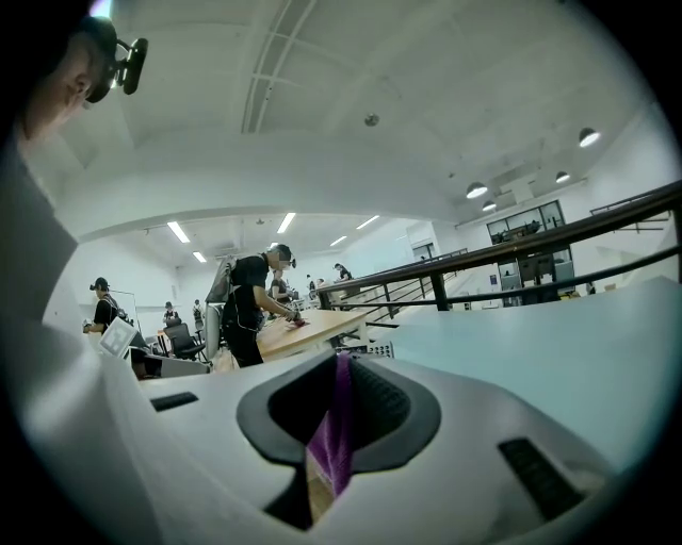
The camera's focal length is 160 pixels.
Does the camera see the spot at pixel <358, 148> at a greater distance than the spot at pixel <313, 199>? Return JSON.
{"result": true}
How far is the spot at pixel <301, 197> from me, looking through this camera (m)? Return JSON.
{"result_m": 2.12}
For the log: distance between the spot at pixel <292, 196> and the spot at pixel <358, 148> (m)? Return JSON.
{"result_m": 1.82}
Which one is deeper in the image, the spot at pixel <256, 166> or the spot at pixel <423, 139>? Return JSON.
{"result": "spot at pixel <423, 139>"}
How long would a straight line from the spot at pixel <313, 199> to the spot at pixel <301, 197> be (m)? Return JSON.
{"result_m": 0.20}
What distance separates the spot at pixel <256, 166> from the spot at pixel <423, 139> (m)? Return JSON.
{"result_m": 2.99}
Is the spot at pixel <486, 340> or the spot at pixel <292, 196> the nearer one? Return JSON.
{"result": "spot at pixel <486, 340>"}
